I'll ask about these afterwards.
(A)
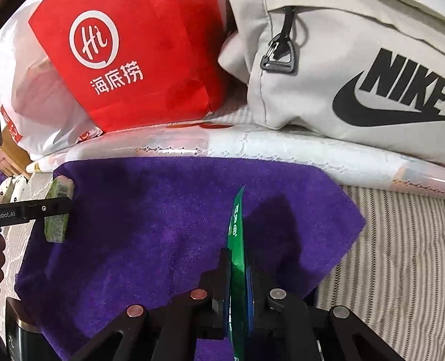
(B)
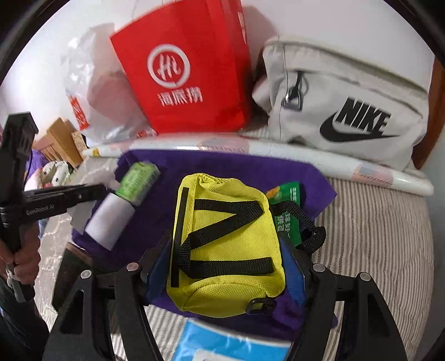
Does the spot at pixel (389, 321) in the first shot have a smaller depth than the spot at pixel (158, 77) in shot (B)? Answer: Yep.
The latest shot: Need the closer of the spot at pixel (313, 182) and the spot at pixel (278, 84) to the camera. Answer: The spot at pixel (313, 182).
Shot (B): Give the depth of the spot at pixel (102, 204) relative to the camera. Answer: 0.226 metres.
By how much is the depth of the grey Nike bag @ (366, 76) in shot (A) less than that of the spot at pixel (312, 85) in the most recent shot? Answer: 0.074 metres.
